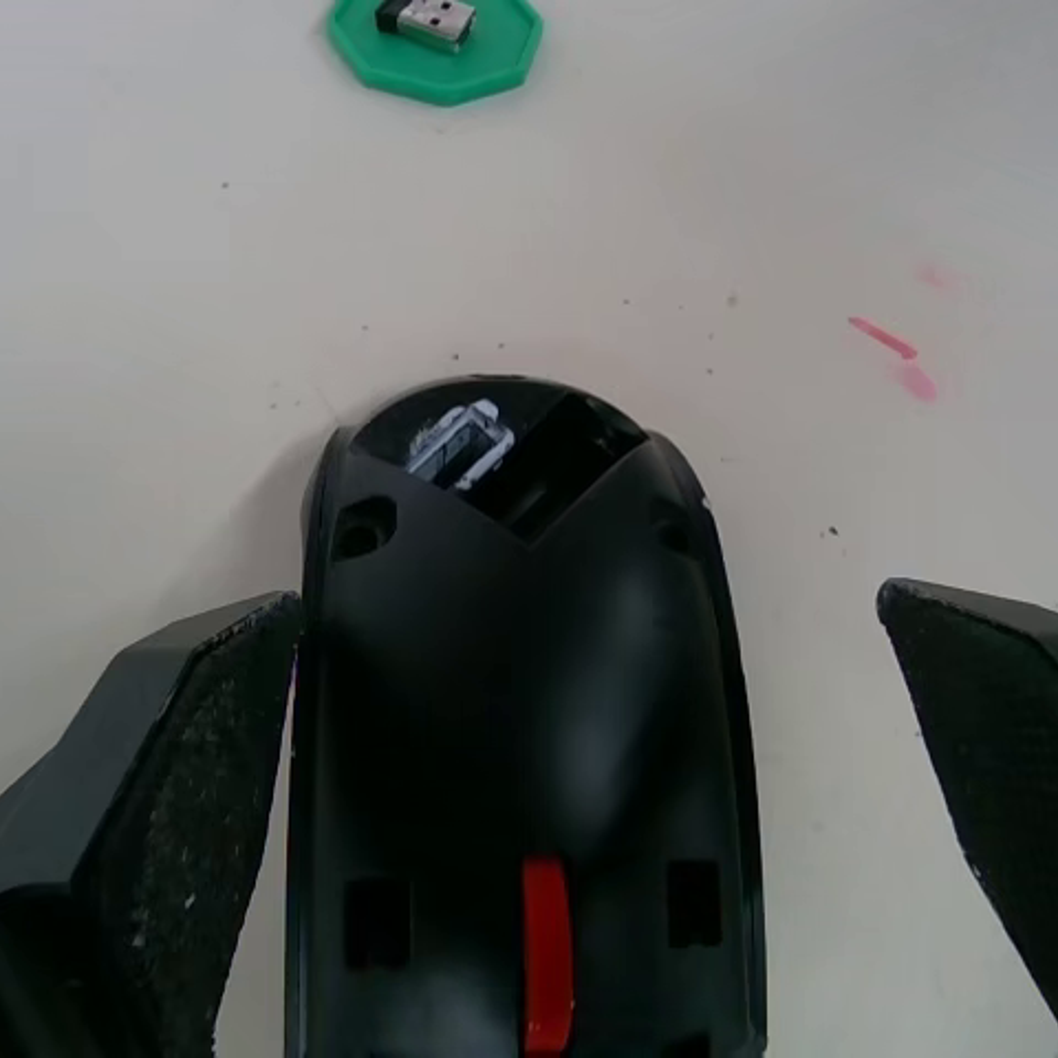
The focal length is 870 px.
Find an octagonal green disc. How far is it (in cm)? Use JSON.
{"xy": [494, 60], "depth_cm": 19.1}
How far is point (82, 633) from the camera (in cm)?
12.4
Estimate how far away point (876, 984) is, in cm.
11.0
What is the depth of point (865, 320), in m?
0.177
